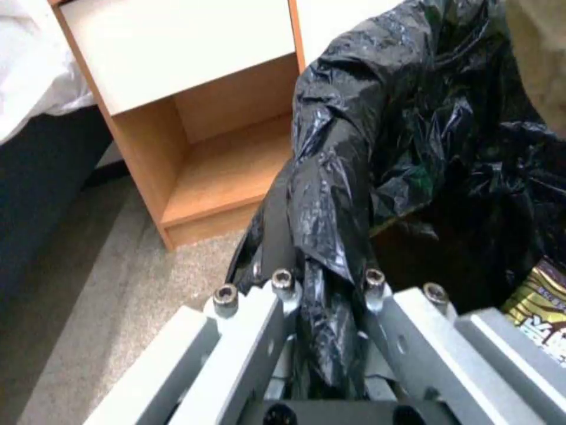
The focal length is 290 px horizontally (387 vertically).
further back: the spot at pixel (367, 28) or the spot at pixel (286, 19): The spot at pixel (286, 19)
d(the spot at pixel (367, 28), the spot at pixel (115, 255)): 79 centimeters
lens-to-spot at pixel (69, 45) distance: 48 centimeters
deeper object, the spot at pixel (102, 176) vs the spot at pixel (115, 255): The spot at pixel (102, 176)
